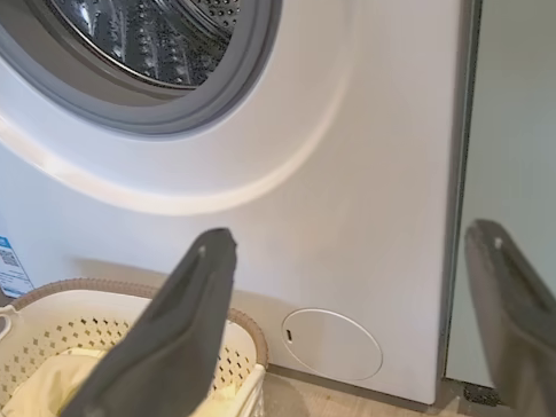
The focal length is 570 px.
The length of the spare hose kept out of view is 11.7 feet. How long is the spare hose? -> 11.7 feet
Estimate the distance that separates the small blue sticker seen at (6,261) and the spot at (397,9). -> approx. 616 mm
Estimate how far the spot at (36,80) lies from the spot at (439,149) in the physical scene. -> approx. 382 mm
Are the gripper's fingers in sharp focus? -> No, they look rather blurry compared with the machine behind them.
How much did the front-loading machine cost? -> I can't tell its price from the photo.
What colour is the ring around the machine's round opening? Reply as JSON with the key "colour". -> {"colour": "grey"}
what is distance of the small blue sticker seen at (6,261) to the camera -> approx. 760 mm
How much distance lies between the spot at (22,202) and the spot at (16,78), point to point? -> approx. 153 mm
